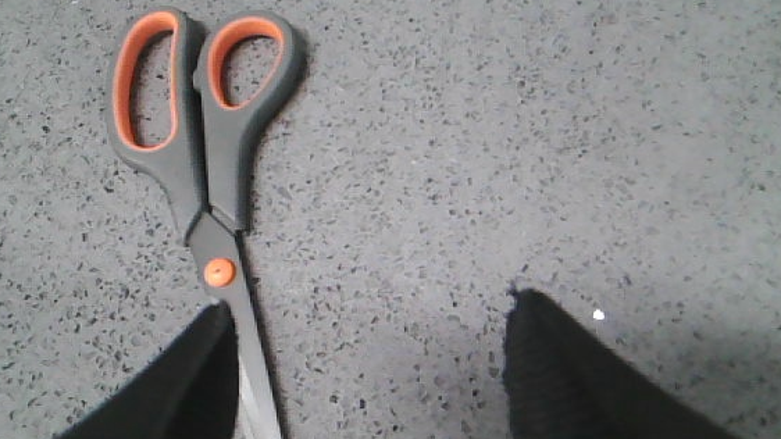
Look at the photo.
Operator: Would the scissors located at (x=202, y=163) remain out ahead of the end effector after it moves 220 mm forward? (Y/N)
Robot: N.
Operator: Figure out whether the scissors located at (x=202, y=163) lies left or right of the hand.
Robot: left
